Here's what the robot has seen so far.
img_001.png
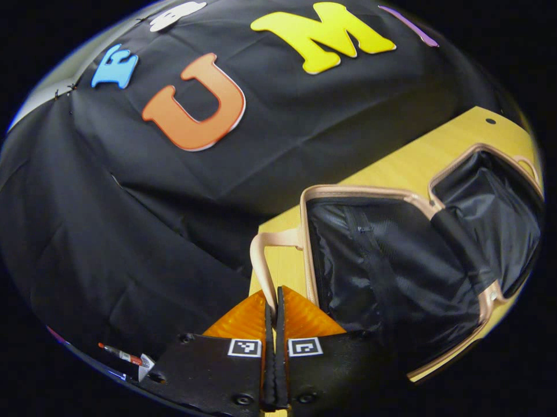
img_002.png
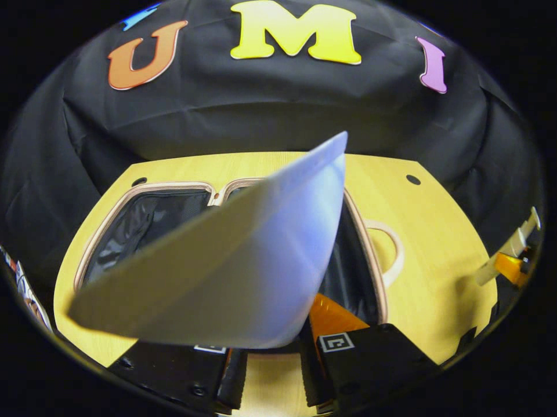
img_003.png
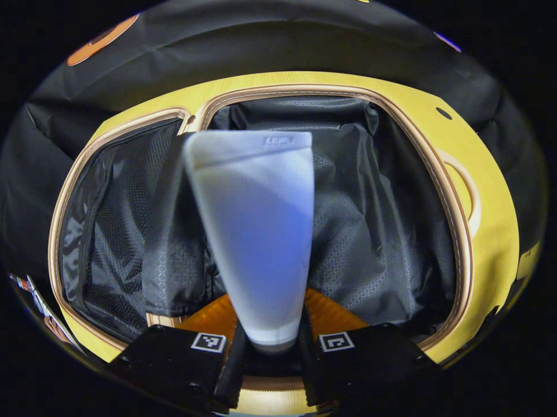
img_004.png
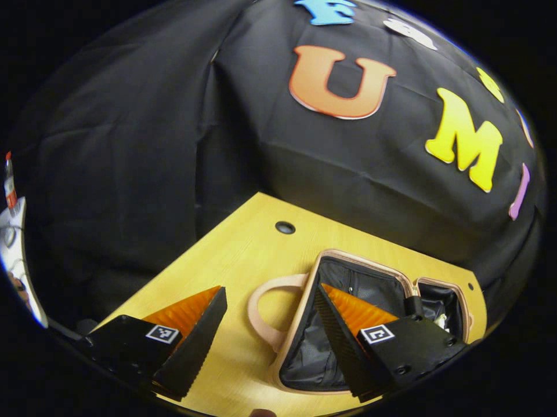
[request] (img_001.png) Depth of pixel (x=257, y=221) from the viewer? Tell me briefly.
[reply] Roughly 24.0 inches from the viewpoint.
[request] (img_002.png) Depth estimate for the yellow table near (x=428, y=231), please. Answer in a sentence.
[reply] It's about 12.6 inches away.
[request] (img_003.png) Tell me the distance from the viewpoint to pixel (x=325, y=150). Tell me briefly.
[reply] Roughly 7.7 inches from the viewpoint.
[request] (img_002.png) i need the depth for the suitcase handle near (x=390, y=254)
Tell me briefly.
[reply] Looks like 11.3 inches.
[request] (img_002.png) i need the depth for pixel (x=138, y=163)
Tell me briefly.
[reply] About 20.2 inches from the camera.
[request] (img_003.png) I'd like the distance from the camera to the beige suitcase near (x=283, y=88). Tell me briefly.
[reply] Roughly 6.7 inches.
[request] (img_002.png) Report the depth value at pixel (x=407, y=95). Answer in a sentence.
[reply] It's 14.3 inches away.
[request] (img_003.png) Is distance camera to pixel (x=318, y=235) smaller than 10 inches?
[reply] yes
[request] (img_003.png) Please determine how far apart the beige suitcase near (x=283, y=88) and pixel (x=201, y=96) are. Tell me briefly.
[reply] Around 8.9 inches, point to point.
